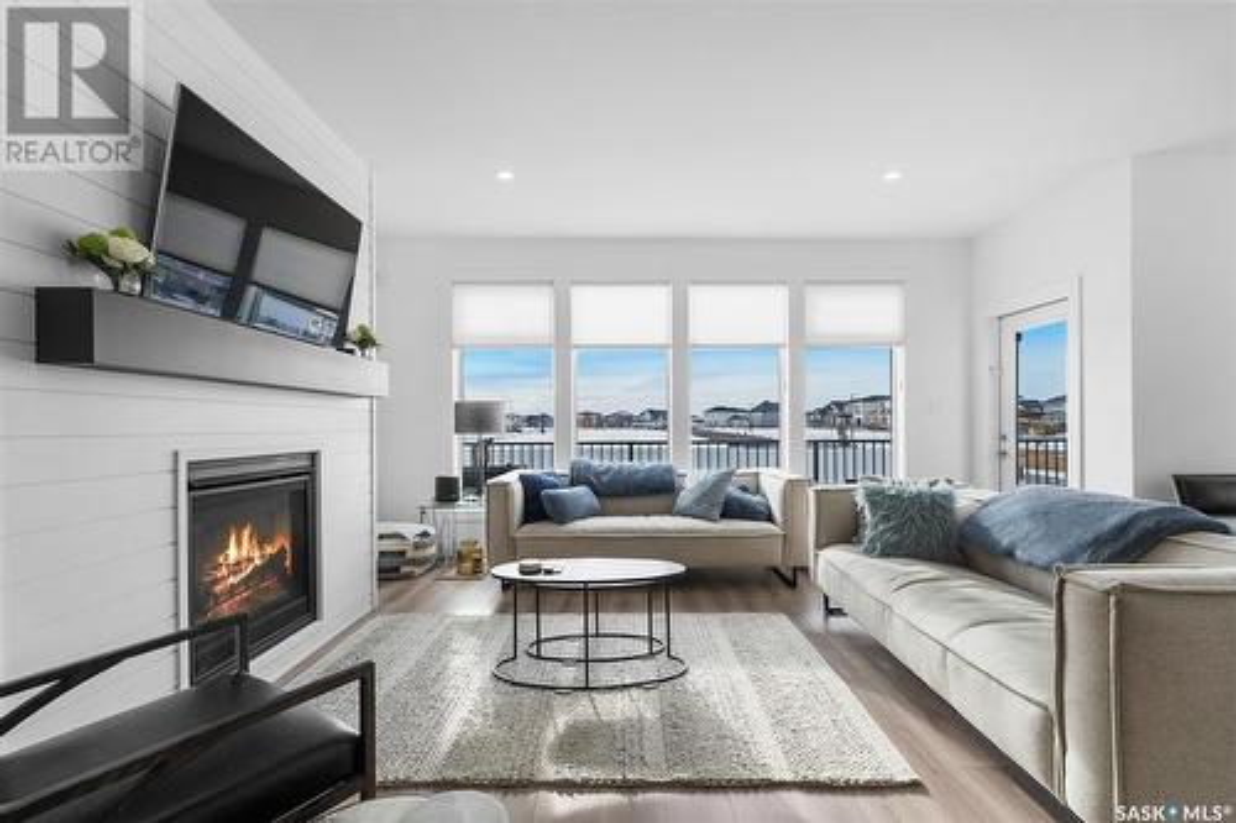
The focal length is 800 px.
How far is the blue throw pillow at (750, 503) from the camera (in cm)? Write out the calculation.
Edges: (721, 510), (771, 510)
Real size ≈ 33.9 cm
Apparent size = 771 - 721 = 50 px
Distance from the camera = focal length · real size / apparent size = 800 · 33.9 / 50 = 542.4 cm
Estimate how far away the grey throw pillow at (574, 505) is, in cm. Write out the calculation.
Edges: (543, 508), (598, 500)
Real size ≈ 36.7 cm
Apparent size = √((598 - 543)² + (508 - 500)²) = 56 px
Distance from the camera = focal length · real size / apparent size = 800 · 36.7 / 56 = 524.3 cm
